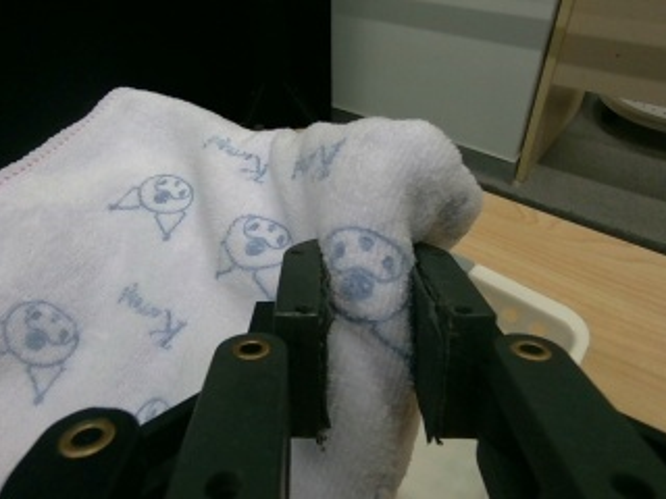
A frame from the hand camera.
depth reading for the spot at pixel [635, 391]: 0.281 m.
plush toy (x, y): Plush toy not visible.
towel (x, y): [367, 271]
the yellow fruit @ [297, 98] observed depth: Not in the image.
